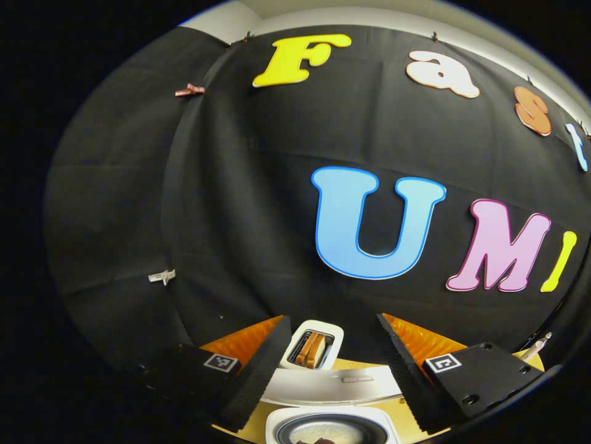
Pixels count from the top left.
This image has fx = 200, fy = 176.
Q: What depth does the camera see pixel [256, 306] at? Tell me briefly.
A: 58.3 cm or so.
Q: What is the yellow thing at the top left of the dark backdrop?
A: It is a yellow letter F.
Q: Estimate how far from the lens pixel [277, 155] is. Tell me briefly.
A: 48.0 cm, roughly.
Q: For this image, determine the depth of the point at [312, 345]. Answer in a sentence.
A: It's about 36.0 cm away.
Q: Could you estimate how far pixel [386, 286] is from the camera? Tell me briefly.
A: Maybe 44.5 cm.
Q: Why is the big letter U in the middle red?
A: It's blue, not red.
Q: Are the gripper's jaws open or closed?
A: They are open.
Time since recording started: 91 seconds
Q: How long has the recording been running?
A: 91 seconds
